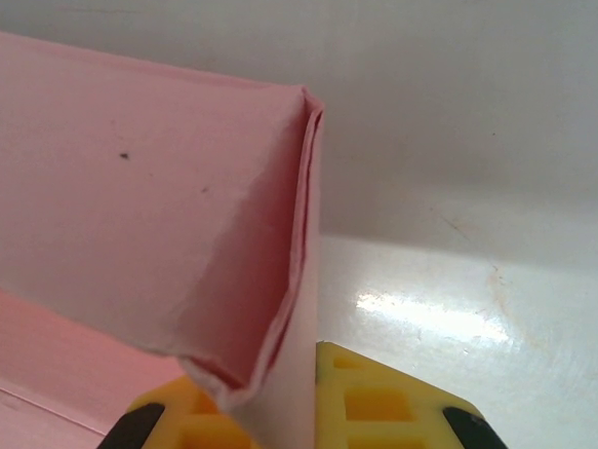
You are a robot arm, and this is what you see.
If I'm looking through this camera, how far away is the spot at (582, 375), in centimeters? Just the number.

11.8

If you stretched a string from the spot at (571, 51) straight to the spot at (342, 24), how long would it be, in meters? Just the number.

0.055

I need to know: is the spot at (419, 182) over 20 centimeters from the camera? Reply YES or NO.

NO

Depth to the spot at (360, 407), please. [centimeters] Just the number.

7.2

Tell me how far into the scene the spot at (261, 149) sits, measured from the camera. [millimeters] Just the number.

99

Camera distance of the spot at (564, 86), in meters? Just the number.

0.096

